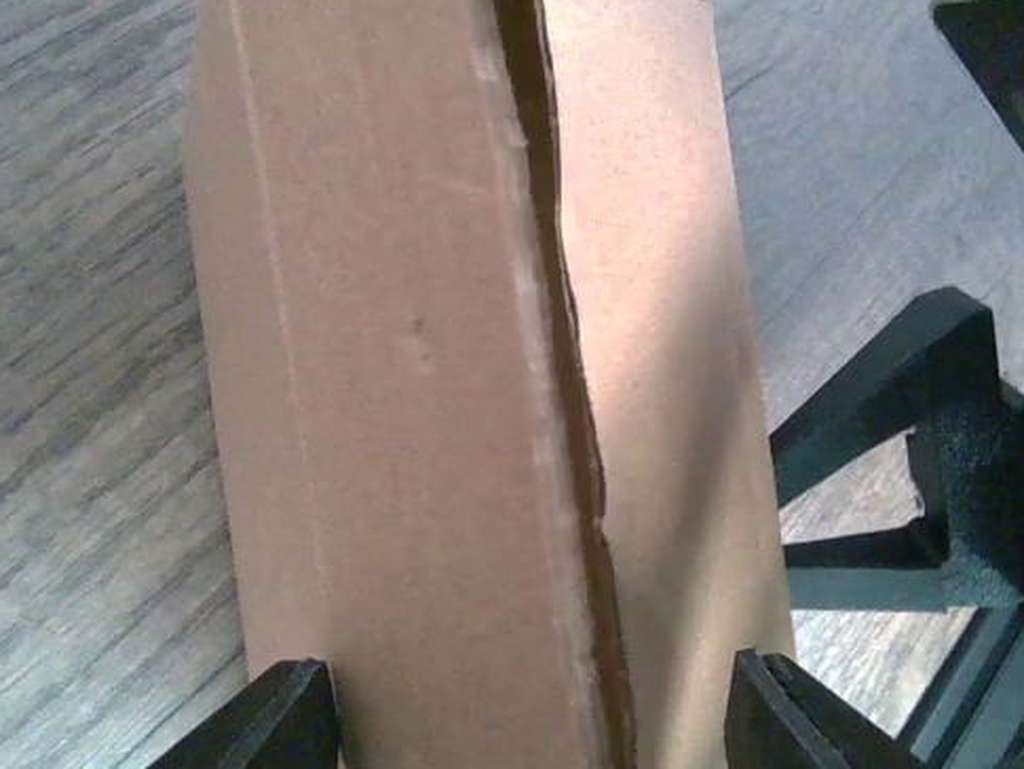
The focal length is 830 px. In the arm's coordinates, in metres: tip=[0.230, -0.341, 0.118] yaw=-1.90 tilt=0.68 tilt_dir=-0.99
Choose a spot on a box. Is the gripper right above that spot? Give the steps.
Box: pixel (499, 560)
Where the gripper would land: (533, 706)
Gap right in the image ≈ -0.012 m
Gap up in the image ≈ 0.018 m
Image right, in the arm's axes = (cos(yaw), sin(yaw)) = (cos(-1.90), sin(-1.90)) = (-0.323, -0.946)
Image up, in the arm's axes = (-sin(yaw), cos(yaw)) = (0.946, -0.323)
Move = gap right × image right + gap up × image up = -0.012 × (-0.323, -0.946) + 0.018 × (0.946, -0.323) = (0.021, 0.006) m
Target = tip + move = (0.230, -0.341) + (0.021, 0.006) = (0.251, -0.335) m
Distance to move = √(0.021² + 0.006²) = 0.022 m
Lined up (within 0.02 m)? 0.022 ≥ 0.02, so no
